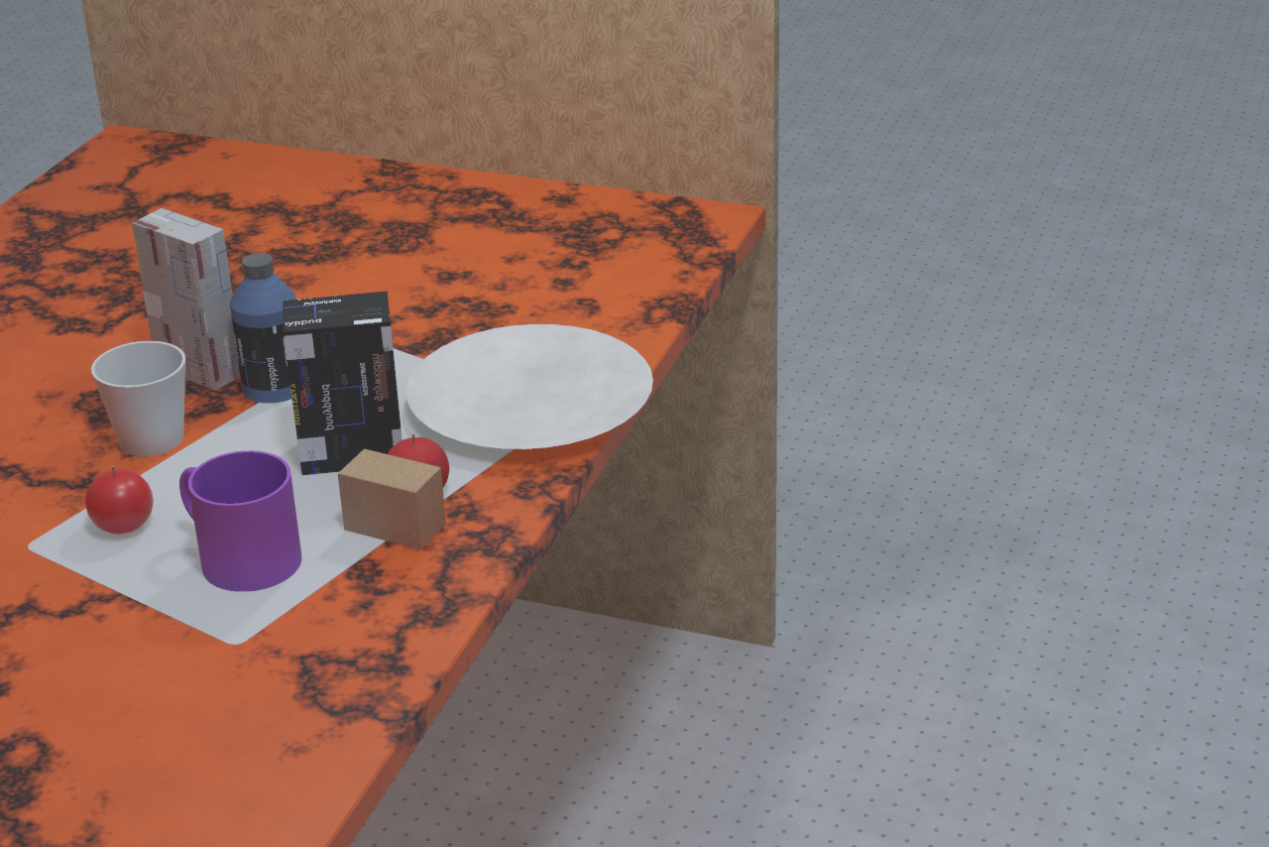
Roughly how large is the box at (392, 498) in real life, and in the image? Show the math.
Actual span ≈ 9.8 cm
Edges: (339, 485), (444, 512)
Apparent span = √((444 − 339)² + (512 − 485)²) = 108 px
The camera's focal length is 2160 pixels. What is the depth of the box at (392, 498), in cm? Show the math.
Distance = focal length × actual span ÷ apparent span = 2160 × 9.8 ÷ 108 = 196.0 cm
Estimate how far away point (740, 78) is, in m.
2.474
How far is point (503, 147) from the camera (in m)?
2.629
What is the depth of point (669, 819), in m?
2.597
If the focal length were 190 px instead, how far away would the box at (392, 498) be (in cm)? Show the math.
Distance = focal length × actual span ÷ apparent span = 190 × 9.8 ÷ 108 = 17.2 cm
